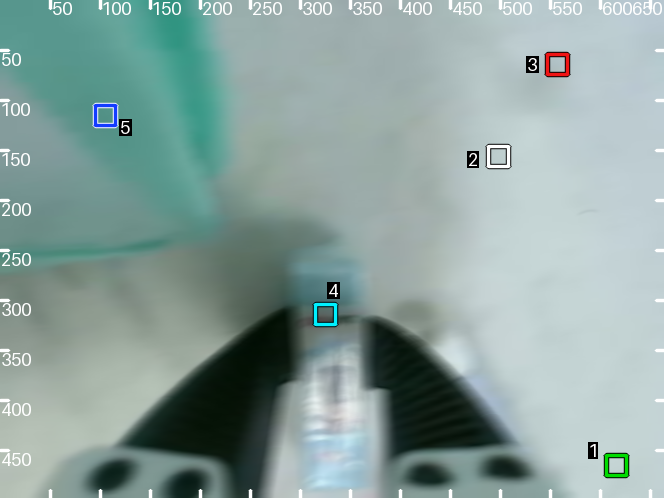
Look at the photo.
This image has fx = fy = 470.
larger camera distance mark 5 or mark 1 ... mark 1
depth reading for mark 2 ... 0.15 m
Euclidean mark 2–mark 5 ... 0.12 m
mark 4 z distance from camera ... 0.12 m
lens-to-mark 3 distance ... 0.14 m
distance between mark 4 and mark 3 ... 0.10 m
